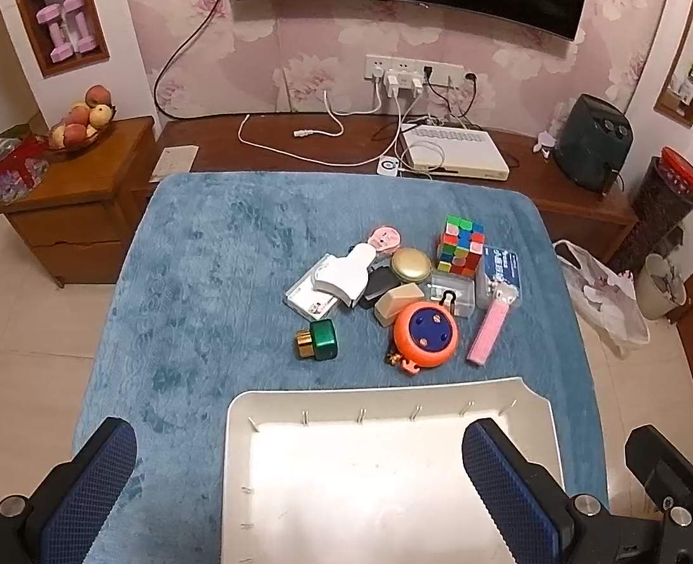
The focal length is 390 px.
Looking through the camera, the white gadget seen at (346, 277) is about 46.1 cm away.
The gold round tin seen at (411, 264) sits 51.2 cm from the camera.
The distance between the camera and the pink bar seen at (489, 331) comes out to 44.4 cm.
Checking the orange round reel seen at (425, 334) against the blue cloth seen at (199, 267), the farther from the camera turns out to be the blue cloth.
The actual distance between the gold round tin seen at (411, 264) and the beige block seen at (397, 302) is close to 8.2 cm.
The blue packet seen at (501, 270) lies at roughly 49.8 cm from the camera.
